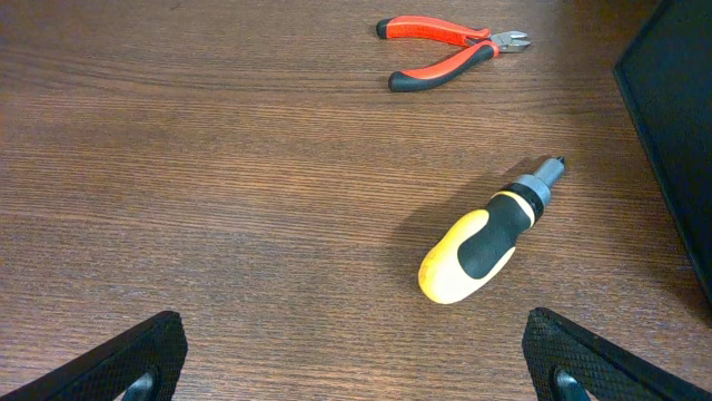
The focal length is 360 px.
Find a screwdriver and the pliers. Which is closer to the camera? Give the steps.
Screwdriver: at (473, 251), depth: about 16.3 cm
Pliers: at (485, 45), depth: about 25.2 cm
Comparison: 16.3 < 25.2
Answer: screwdriver
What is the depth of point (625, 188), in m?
0.209
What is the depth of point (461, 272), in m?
0.159
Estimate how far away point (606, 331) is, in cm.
17.4
